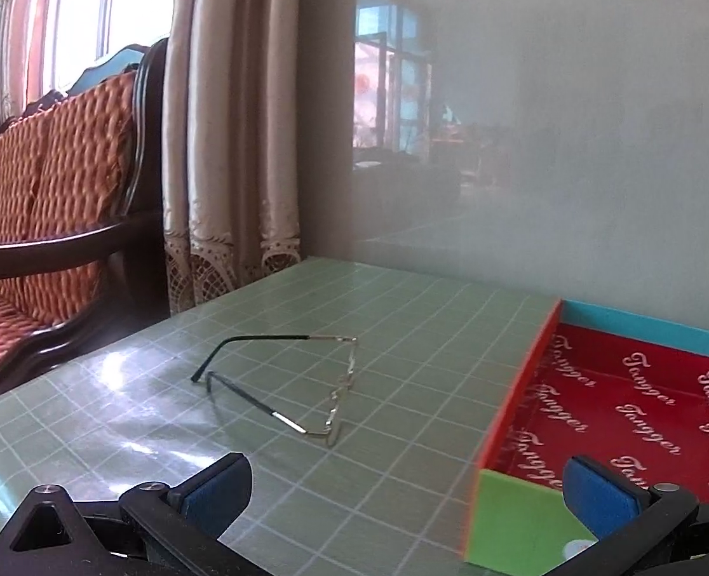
Guess how far the spot at (582, 147) is from the lens. Measure in cm. Number only.
Answer: 49.3
Estimate the distance between the camera and the spot at (272, 444). Measure in cm. Number only.
Answer: 26.6
Now find how far the spot at (23, 545) is from the spot at (187, 108). Measure in cm. Number only.
Answer: 64.3
distance from camera to the spot at (86, 278) in cm? Number only.
Answer: 74.5
Let me know the depth of the spot at (187, 108). Measure in cm. Number only.
Answer: 60.8
